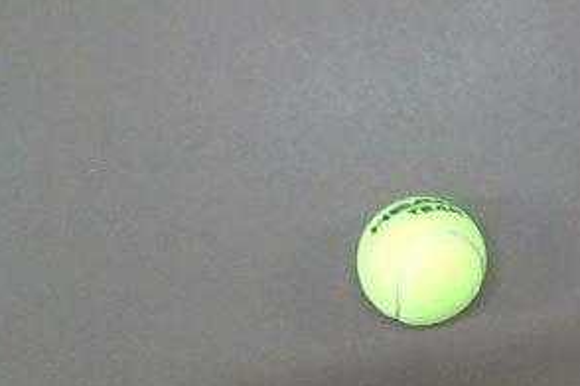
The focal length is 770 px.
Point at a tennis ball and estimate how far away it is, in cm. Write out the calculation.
Pixel: (423, 251)
Edges: (358, 261), (486, 261)
Span in the image = 486 − 358 = 128 px
Physical span ≈ 6.5 cm
Distance from the camera = focal length × physical span ÷ span in the image = 770 × 6.5 ÷ 128 = 39.1 cm
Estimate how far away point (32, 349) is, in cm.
43.8
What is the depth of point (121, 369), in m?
0.435
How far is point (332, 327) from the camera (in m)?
0.430
